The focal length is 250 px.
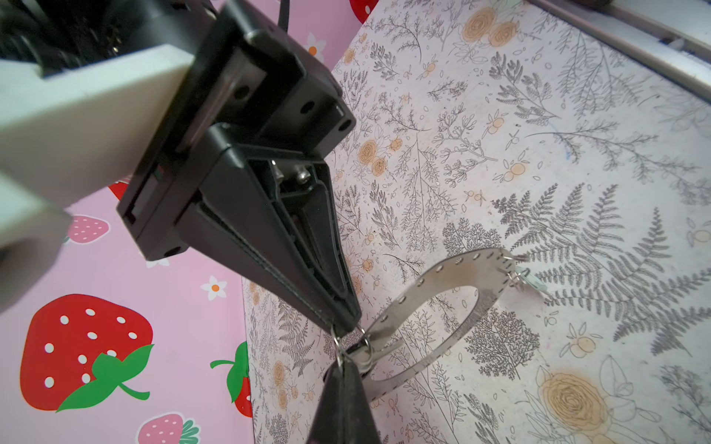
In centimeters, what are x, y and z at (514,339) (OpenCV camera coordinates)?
(15.7, 9.2, 23.0)

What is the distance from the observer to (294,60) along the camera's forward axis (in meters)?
0.08

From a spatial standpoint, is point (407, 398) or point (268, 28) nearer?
point (268, 28)

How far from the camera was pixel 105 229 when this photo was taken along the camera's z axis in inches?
21.55

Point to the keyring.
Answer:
[443, 276]

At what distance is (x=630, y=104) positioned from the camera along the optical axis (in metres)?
0.20

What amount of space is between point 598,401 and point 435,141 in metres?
0.28

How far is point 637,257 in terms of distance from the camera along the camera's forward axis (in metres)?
0.19

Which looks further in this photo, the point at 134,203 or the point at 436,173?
the point at 436,173

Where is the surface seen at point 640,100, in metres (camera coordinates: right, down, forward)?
(0.240, -0.101, 0.202)

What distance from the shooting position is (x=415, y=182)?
1.103ft

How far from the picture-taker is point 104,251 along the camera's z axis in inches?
20.67

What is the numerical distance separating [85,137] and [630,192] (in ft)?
1.06

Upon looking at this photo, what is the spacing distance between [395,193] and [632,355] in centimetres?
26.1

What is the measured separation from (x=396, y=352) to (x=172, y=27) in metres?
0.33

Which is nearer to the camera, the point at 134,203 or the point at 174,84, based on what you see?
the point at 174,84

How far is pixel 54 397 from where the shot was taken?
1.250 feet

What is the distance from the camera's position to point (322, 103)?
10.5 cm
